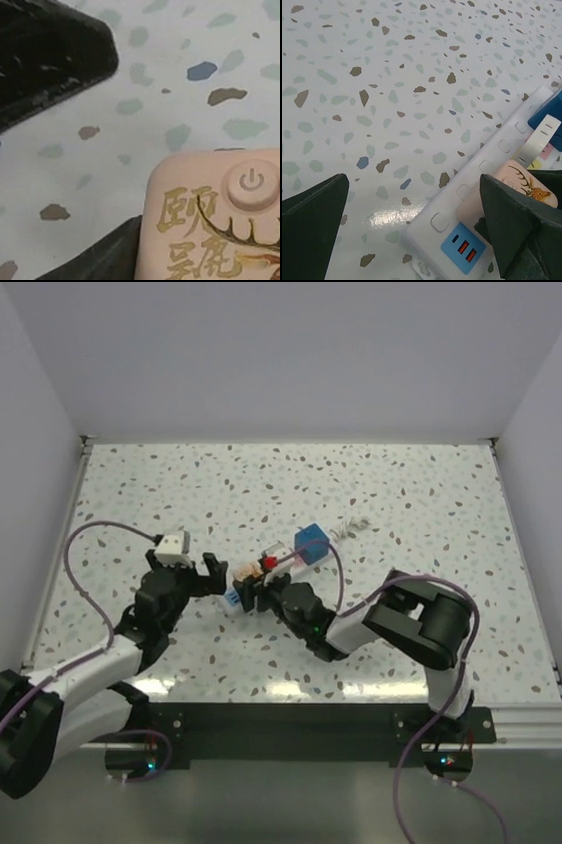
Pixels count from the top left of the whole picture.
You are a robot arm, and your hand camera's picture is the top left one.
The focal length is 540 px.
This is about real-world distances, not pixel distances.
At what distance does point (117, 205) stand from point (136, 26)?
0.371 feet

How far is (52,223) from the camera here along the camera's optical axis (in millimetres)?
253

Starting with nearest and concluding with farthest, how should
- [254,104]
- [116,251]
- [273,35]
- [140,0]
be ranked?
[116,251] < [254,104] < [273,35] < [140,0]

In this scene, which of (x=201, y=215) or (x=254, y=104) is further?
(x=254, y=104)

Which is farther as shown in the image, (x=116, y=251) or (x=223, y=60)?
(x=223, y=60)

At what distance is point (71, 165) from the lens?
0.269 metres

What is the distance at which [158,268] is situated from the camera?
12.9 centimetres

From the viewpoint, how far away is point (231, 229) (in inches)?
5.04

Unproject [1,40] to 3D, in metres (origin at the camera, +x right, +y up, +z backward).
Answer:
(-0.025, 0.019, -0.111)

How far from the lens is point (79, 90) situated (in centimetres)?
12.5

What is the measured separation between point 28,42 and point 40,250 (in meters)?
0.151

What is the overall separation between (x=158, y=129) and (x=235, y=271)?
0.145 metres

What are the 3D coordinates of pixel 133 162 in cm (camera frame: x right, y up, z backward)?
(-0.2, -1.1, -25.6)

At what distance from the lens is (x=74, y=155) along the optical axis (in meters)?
0.272

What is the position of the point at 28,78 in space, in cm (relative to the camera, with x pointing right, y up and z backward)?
(-2.2, 1.2, -11.7)

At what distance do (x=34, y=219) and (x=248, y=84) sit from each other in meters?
0.117

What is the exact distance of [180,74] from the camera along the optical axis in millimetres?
278

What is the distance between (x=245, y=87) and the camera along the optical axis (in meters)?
0.259

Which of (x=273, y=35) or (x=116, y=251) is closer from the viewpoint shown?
(x=116, y=251)

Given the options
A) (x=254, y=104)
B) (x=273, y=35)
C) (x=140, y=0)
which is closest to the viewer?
(x=254, y=104)

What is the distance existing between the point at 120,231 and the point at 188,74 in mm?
156

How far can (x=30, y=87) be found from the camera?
11.8cm

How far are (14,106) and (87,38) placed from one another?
0.068 ft
